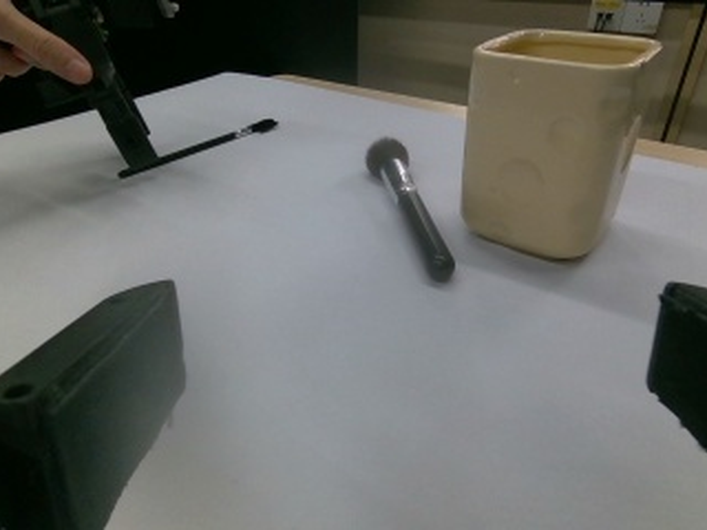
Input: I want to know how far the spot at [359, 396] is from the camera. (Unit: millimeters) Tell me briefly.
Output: Along the camera's viewing axis, the spot at [359, 396] is 203 millimeters out.
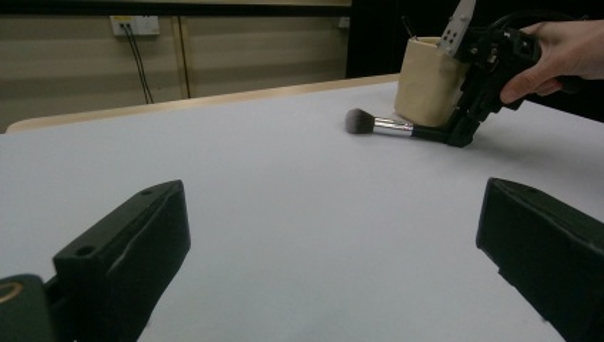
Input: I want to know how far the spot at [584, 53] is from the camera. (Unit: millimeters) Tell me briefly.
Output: Along the camera's viewing axis, the spot at [584, 53] is 301 millimeters out.
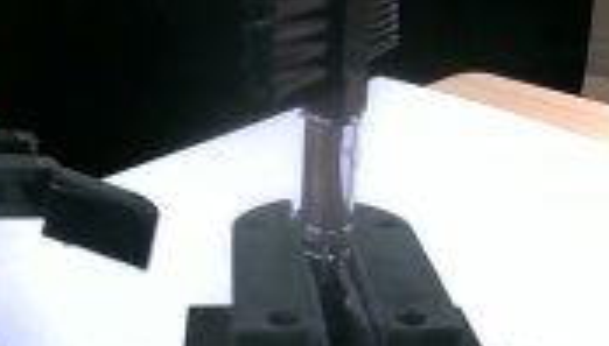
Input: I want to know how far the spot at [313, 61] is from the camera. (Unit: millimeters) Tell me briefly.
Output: Along the camera's viewing axis, the spot at [313, 61] is 85 millimeters out.
